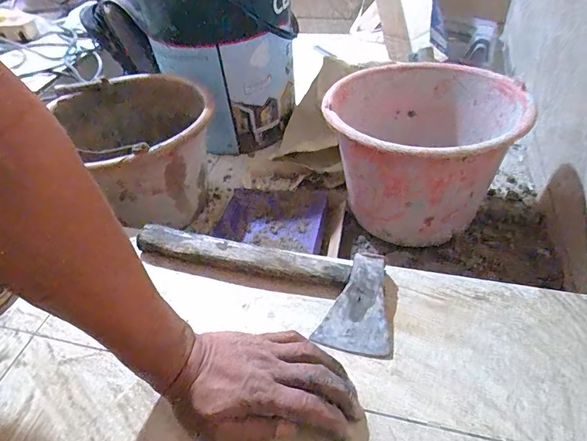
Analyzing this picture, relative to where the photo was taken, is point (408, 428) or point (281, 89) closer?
point (408, 428)

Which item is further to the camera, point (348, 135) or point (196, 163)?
point (196, 163)

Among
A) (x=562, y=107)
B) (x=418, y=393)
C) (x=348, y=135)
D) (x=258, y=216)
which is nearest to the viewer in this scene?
(x=418, y=393)

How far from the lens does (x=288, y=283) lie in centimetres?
47.5

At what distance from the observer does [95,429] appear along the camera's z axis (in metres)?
0.39

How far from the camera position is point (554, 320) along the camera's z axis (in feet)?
1.39

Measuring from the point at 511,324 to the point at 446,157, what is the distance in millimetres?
191

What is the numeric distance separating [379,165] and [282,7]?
399 millimetres

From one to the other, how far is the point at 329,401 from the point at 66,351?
0.945 ft

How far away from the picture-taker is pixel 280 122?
0.87 metres

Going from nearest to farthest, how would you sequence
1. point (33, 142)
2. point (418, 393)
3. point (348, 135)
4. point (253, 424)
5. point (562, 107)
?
1. point (33, 142)
2. point (253, 424)
3. point (418, 393)
4. point (348, 135)
5. point (562, 107)

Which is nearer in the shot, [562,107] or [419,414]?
[419,414]

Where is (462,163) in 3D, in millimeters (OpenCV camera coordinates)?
(195, -65, 480)

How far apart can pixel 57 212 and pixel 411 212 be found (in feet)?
1.45

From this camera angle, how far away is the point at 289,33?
76.6cm

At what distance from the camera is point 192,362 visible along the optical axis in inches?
14.81

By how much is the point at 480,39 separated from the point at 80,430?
1.05 m

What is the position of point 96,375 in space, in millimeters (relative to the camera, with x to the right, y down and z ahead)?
(-199, 157, 423)

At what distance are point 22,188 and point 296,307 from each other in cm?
28.9

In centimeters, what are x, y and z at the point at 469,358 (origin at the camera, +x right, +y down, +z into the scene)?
(17.0, 13.3, 40.3)

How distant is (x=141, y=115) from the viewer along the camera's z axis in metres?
0.76

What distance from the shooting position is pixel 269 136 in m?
0.86

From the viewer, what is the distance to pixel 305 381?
35.6cm
